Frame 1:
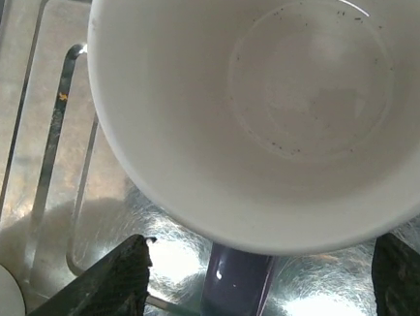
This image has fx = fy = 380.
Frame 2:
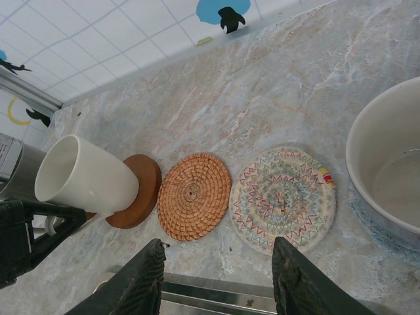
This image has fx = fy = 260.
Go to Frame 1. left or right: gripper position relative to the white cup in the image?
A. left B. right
A
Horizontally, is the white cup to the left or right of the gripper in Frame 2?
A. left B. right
A
